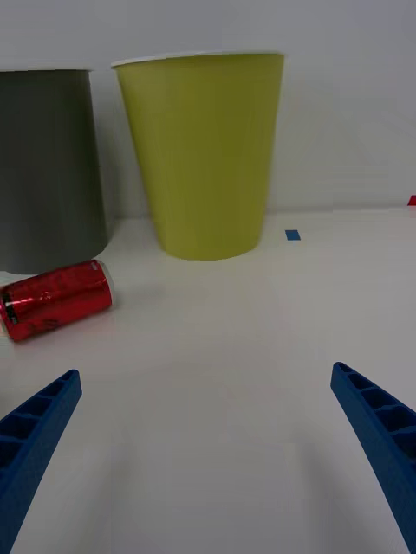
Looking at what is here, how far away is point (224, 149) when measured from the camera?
0.370 meters

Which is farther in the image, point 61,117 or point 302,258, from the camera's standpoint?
point 302,258

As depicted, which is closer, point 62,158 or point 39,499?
point 39,499

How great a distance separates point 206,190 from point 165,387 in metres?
0.230

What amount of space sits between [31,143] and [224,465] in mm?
361

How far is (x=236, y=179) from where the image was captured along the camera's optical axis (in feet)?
1.293

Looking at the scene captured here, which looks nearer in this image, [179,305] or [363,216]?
[179,305]

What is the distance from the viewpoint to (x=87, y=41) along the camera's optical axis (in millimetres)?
465

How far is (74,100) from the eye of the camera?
37.9 cm

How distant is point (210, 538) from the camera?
17.6 cm

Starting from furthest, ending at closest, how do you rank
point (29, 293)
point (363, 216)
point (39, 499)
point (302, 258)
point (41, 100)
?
1. point (363, 216)
2. point (302, 258)
3. point (41, 100)
4. point (29, 293)
5. point (39, 499)

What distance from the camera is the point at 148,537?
0.178 metres

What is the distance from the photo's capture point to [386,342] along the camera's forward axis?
0.972 ft

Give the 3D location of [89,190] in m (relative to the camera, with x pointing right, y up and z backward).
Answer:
(-0.152, 0.113, -0.440)

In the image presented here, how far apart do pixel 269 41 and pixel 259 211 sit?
0.240 metres

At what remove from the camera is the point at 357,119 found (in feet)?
1.692

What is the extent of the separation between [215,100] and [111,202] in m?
0.312

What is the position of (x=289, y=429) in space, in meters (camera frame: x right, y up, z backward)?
(0.056, -0.103, -0.228)

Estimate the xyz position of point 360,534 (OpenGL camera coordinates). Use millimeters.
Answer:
(80, -133, -174)

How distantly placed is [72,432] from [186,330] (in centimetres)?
13.1

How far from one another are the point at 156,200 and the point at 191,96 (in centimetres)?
13.5

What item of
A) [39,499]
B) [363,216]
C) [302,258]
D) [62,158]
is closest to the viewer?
[39,499]

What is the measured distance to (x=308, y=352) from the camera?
0.290m
